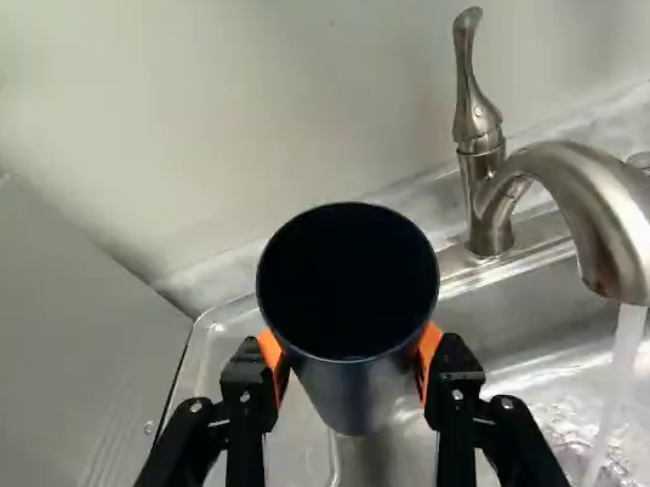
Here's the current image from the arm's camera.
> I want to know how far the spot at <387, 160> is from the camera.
Approx. 16.5 in.
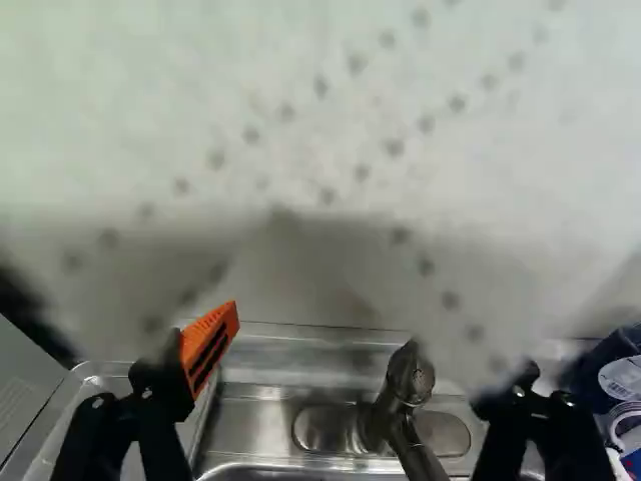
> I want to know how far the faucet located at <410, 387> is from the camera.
Approx. 9.2 in.
